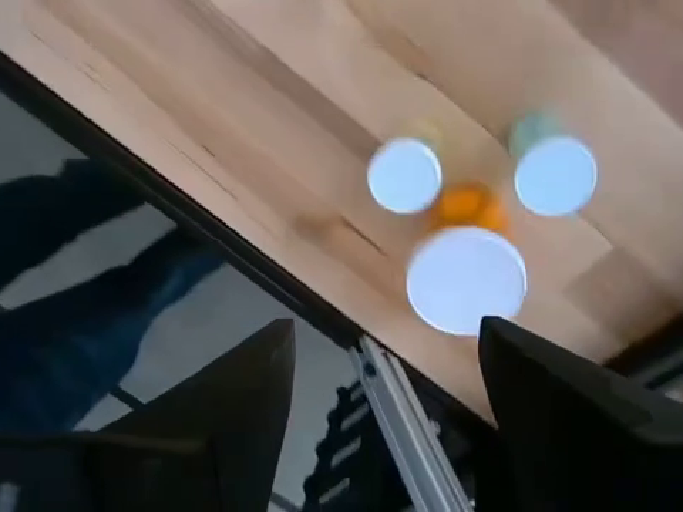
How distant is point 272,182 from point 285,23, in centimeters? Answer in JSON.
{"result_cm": 7.8}
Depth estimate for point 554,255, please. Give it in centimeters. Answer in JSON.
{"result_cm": 23.0}
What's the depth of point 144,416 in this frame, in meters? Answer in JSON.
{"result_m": 0.063}
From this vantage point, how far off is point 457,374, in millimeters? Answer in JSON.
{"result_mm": 279}
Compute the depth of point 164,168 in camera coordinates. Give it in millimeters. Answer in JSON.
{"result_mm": 261}
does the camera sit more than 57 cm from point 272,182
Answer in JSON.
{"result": false}
